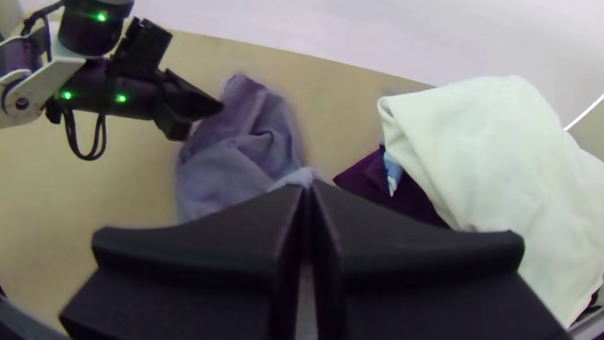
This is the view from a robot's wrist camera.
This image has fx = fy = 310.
Can you tell how far the spot at (413, 174) is from the camera, in millimetres? A rough figure will do.
Answer:
274 mm.
How far would I have to move to get from the spot at (67, 156) to the spot at (116, 218) in a straight line, in millimetres? A rough figure will do.
Answer:
141 mm.
Please estimate how far the spot at (275, 116) lies from the spot at (169, 108). Answer in millimetres. A rough figure will do.
Answer:
163 mm.
Is the spot at (372, 214) more distant from the camera than 100 mm? True or false?
Answer:
False.
Please tell me the depth of the spot at (169, 108) as seen from the camera. Answer in millimetres. A rough figure will do.
Answer:
276 mm.
Compute the depth of the spot at (451, 62) in camera coordinates. Answer in millimetres. A rough figure will do.
Answer:
546 mm.
Work out how far the spot at (372, 214) is from the spot at (451, 62). Answer in millimetres. A rough figure will do.
Answer:
604 mm.
